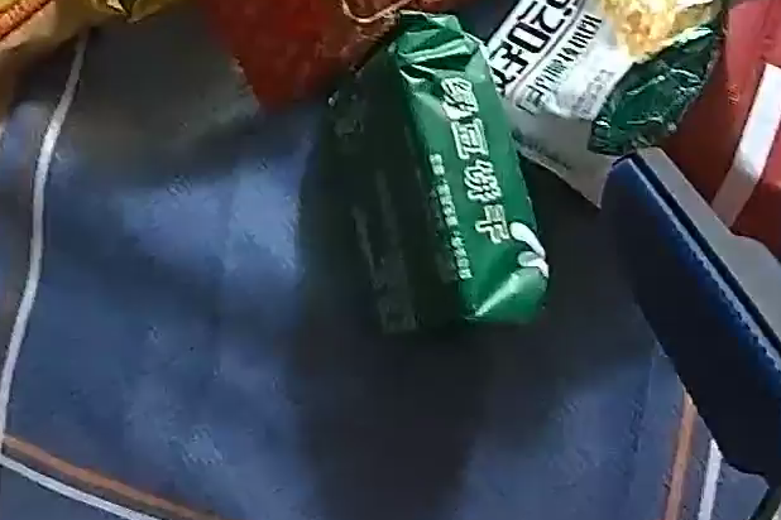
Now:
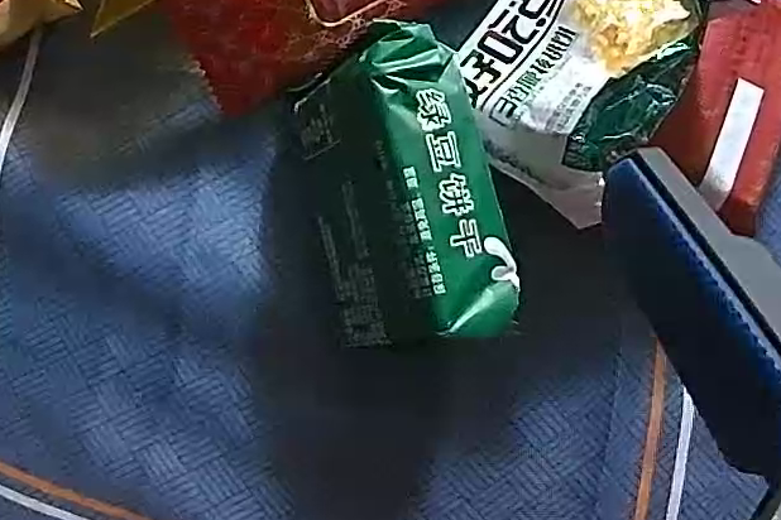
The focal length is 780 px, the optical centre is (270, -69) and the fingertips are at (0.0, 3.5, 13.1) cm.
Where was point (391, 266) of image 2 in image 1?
[421, 253]
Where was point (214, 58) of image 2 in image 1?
[252, 55]
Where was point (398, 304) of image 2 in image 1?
[428, 290]
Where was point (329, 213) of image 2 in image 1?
[363, 203]
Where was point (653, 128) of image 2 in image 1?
[680, 113]
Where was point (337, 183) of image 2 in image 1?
[370, 172]
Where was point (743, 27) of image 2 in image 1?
[772, 11]
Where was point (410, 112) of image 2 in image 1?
[436, 101]
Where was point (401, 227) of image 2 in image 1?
[429, 214]
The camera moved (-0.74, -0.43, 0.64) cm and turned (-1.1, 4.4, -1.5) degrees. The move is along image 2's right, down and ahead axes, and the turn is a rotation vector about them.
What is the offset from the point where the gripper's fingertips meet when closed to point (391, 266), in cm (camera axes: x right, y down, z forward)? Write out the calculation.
In image 1: (421, 253)
Lens distortion: large, but it mostly cancels out here
Corrected for the turn = (421, 253) rotated by (1.1, -4.4, 1.5) degrees = (351, 235)
Parallax in x = 351 − 391 = -40 px
Pixels from centre = 351 − 270 = 81 px
Depth = (focal length × move right − pixels from centre × move ahead) ÷ parallax = (780 × (-0.74) − 81 × 0.64) ÷ (-40) = (-577.2 − 51.84) ÷ (-40) = -629.04 ÷ (-40) = 15.7 cm
Right of the camera ≈ 2.6 cm
Down from the camera ≈ 7.3 cm
From the fingertips = (right, down, depth) − fingertips = (2.6, 7.3, 15.7) − (0.0, 3.5, 13.1) = (2.6, 3.8, 2.6) cm
Between the fingers? no
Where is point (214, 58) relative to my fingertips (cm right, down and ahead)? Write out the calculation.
In image 1: (252, 55)
Lens distortion: small
Corrected for the turn = (252, 55) rotated by (1.1, -4.4, 1.5) degrees = (189, 39)
Parallax in x = 189 − 214 = -25 px
Pixels from centre = 189 − 270 = -81 px
Depth = (focal length × move right − pixels from centre × move ahead) ÷ parallax = (780 × (-0.74) − (-81) × 0.64) ÷ (-25) = (-577.2 − (-51.84)) ÷ (-25) = -525.36 ÷ (-25) = 21.0 cm
Right of the camera = (x − centre x) × depth ÷ focal length = (214 − 270) × 21.0 ÷ 780 = -1.5 cm
Down from the camera = (y − centre y) × depth ÷ focal length = (58 − (-69)) × 21.0 ÷ 780 = 3.4 cm
From the fingertips = (right, down, depth) − fingertips = (-1.5, 3.4, 21.0) − (0.0, 3.5, 13.1) = (-1.5, -0.1, 7.9) cm
Between the fingers? no
